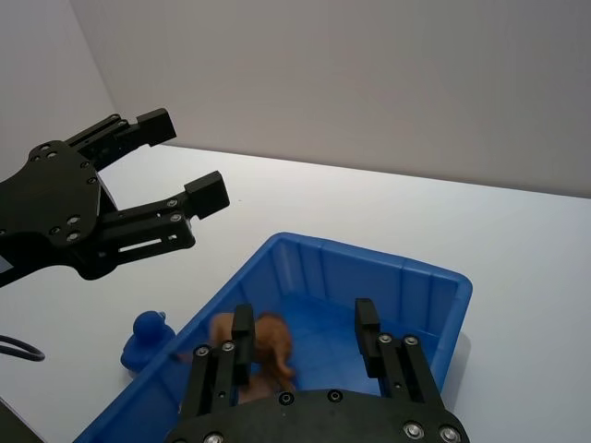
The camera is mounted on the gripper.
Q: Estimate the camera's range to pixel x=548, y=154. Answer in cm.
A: Its depth is about 43 cm.
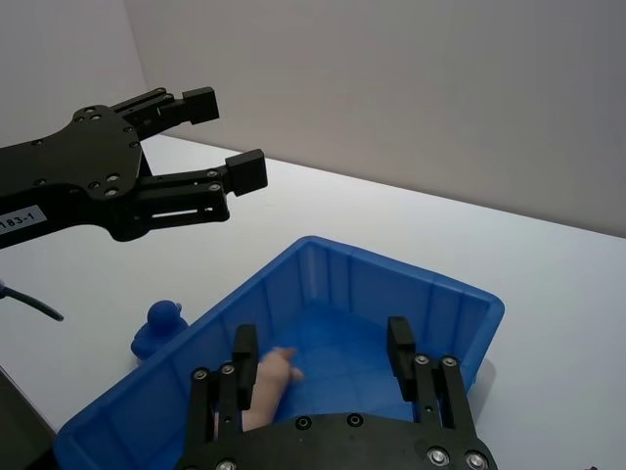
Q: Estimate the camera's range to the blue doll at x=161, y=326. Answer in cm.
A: Its depth is about 33 cm.
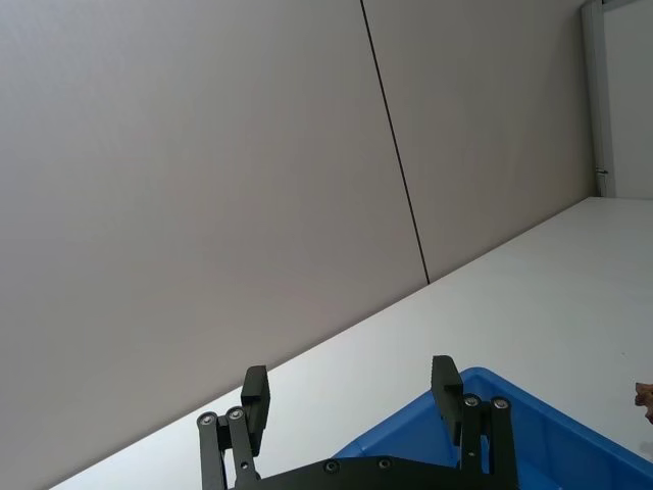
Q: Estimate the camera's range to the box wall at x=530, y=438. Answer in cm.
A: Its depth is about 30 cm.
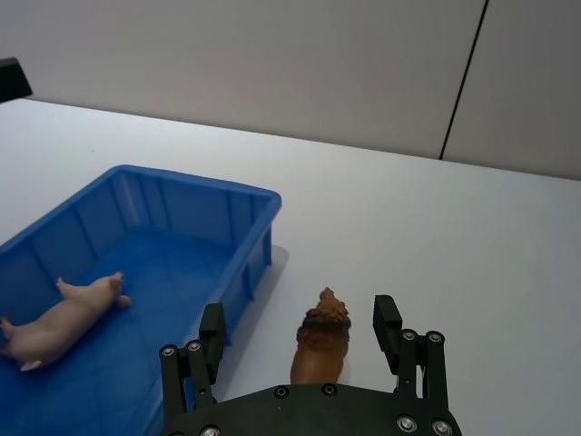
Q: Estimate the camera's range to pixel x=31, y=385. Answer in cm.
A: Its depth is about 25 cm.
